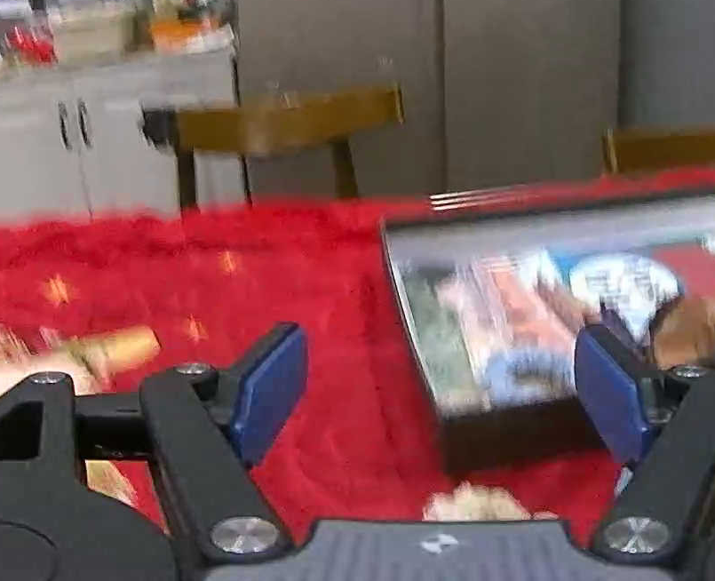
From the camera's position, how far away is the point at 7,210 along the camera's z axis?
5.718ft

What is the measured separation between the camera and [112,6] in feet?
5.490

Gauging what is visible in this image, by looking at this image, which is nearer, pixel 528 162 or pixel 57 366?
pixel 57 366

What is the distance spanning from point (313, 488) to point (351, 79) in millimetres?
1245

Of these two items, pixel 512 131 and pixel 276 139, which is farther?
pixel 512 131

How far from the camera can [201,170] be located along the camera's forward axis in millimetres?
1794

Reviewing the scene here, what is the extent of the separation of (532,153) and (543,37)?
286 mm

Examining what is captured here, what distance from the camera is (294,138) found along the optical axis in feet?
3.702

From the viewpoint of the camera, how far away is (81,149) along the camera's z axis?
1710 millimetres

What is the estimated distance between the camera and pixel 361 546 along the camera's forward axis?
2.52 inches

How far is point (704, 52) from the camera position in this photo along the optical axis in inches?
50.46

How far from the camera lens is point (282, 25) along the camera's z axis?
4.376ft

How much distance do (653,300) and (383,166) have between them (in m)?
1.157

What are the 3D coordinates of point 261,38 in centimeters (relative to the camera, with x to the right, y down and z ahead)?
(-21.5, -52.8, 133.8)

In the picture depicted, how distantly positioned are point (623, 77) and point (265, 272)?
1.461 metres

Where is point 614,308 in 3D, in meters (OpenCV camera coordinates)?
(0.161, 0.015, 0.399)

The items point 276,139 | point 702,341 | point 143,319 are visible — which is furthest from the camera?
point 276,139

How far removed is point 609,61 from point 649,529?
1664 mm

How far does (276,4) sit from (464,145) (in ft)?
1.795

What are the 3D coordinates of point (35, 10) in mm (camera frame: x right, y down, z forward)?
(-1085, -857, 1855)

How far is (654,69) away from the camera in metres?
1.474

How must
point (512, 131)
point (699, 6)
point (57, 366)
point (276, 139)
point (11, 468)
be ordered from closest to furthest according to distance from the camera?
point (11, 468) → point (57, 366) → point (276, 139) → point (699, 6) → point (512, 131)

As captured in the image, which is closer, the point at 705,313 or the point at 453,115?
the point at 705,313
